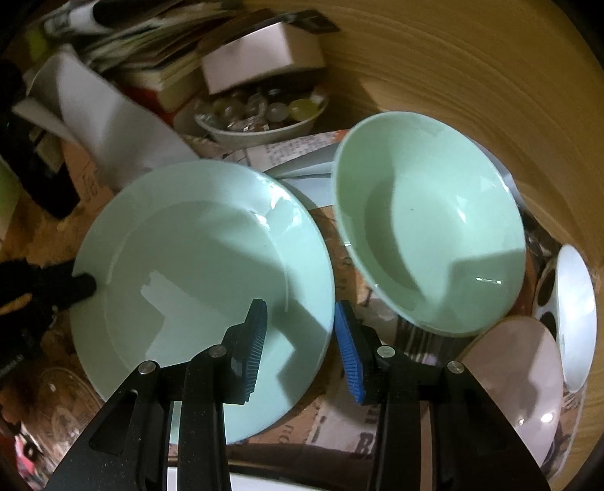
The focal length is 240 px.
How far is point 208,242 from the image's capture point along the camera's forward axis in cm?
15.0

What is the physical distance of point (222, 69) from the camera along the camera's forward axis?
126 millimetres

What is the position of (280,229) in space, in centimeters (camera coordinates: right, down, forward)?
(-1.3, -1.0, 14.7)

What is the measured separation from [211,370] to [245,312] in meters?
0.069

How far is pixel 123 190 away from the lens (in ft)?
0.463

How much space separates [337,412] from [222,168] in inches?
6.76

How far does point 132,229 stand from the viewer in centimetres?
14.8

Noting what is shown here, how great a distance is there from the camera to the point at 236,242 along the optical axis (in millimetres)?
149

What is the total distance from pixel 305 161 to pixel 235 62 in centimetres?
8.9

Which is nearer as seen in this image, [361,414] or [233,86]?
[361,414]

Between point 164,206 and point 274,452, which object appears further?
point 164,206

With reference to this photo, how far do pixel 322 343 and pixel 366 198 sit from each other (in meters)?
0.095

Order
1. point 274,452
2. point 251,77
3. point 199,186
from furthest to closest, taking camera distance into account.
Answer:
point 199,186
point 251,77
point 274,452

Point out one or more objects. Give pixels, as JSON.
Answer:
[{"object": "small white dish", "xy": [575, 313]}, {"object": "pinkish plate", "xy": [518, 382]}]

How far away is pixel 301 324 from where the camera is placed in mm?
124

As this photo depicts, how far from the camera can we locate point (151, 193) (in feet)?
0.493

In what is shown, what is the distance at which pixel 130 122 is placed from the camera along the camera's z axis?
0.419 feet

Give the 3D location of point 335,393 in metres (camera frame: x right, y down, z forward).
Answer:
(0.020, 0.085, 0.116)
